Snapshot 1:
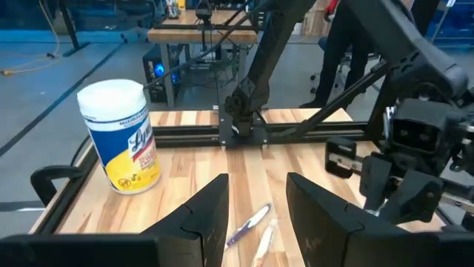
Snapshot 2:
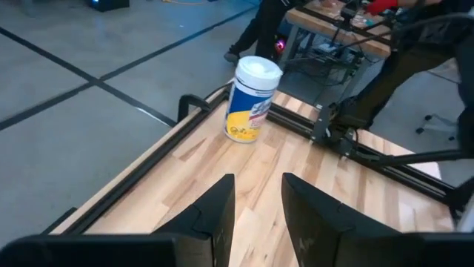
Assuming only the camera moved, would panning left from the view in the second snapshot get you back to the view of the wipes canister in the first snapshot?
no
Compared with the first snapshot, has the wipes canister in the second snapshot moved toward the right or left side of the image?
right
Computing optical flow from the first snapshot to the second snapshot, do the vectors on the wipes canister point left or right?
right
